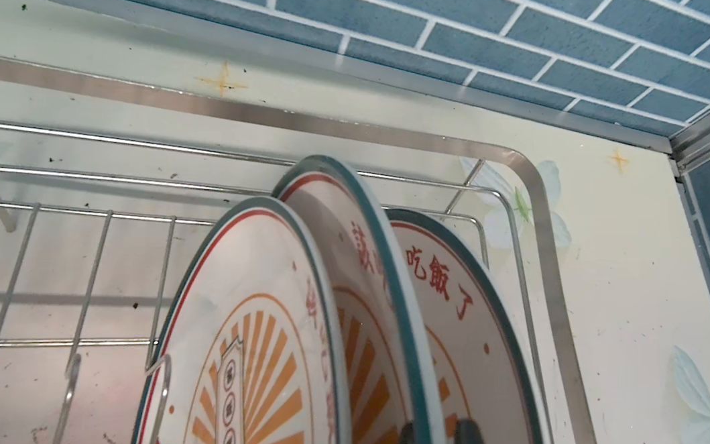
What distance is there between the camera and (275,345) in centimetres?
17.2

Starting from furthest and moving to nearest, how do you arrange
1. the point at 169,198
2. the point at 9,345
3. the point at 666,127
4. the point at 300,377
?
1. the point at 666,127
2. the point at 169,198
3. the point at 9,345
4. the point at 300,377

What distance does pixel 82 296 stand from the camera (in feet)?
0.909

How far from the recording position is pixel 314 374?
14.4cm

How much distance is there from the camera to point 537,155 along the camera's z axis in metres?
0.402

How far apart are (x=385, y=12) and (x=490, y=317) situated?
0.290m

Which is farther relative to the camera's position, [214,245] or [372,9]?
[372,9]

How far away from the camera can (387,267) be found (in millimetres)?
97

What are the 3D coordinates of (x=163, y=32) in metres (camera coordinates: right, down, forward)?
(-0.134, -0.130, 0.349)

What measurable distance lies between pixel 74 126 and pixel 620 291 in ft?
1.392

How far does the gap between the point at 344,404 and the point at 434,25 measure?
33.0 cm

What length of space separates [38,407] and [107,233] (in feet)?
0.279

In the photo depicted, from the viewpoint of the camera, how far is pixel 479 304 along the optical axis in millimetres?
148

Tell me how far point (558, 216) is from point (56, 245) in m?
0.359

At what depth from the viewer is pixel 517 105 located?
445 mm

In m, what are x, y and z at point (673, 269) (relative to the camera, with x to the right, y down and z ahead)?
(0.309, 0.045, 0.396)

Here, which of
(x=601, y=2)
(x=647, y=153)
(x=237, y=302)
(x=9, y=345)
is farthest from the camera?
(x=647, y=153)

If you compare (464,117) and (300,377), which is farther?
(464,117)

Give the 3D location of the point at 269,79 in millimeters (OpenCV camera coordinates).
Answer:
(-62, -102, 356)

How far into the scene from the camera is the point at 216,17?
0.382 metres

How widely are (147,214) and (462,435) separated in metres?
0.257

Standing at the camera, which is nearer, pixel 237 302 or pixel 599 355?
pixel 237 302

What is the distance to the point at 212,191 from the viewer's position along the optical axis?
315 mm
